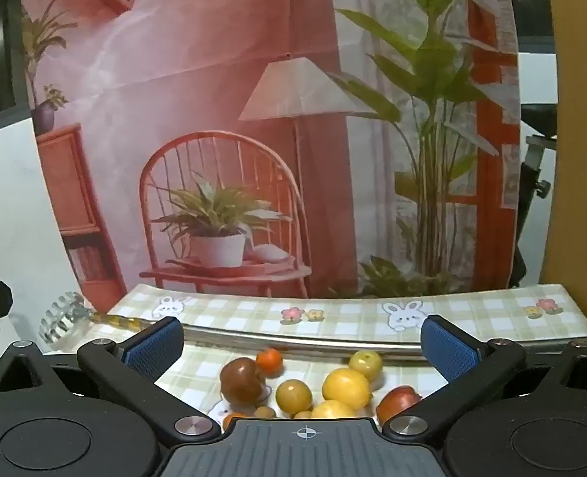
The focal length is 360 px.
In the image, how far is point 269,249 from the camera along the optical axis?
0.873 meters

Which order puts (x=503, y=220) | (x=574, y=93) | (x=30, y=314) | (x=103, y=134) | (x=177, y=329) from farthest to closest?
1. (x=30, y=314)
2. (x=103, y=134)
3. (x=503, y=220)
4. (x=574, y=93)
5. (x=177, y=329)

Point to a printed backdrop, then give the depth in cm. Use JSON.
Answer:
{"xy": [245, 86], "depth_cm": 71.9}

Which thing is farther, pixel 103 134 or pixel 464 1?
pixel 103 134

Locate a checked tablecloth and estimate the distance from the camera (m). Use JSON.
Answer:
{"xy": [348, 316], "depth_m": 0.625}

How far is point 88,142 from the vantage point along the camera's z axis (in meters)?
0.814

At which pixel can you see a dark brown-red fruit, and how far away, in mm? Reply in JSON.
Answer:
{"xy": [240, 380], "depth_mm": 444}

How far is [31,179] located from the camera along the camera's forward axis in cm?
116.7

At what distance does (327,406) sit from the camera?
0.386m

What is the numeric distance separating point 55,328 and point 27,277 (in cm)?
82.6

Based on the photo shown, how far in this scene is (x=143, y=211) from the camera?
876 mm

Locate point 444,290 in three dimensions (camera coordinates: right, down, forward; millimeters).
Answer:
(366, 128, 829)

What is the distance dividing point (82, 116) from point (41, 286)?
0.910m

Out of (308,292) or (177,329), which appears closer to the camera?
(177,329)

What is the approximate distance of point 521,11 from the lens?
99.8 cm

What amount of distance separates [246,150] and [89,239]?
1.761 ft

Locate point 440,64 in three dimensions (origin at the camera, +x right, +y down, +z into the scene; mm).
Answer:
(297, -353, 641)

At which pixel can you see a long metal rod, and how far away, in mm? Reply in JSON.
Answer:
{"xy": [319, 341], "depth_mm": 534}

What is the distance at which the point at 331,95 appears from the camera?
0.704 meters

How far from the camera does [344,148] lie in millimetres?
748

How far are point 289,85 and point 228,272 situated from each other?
47.6 cm
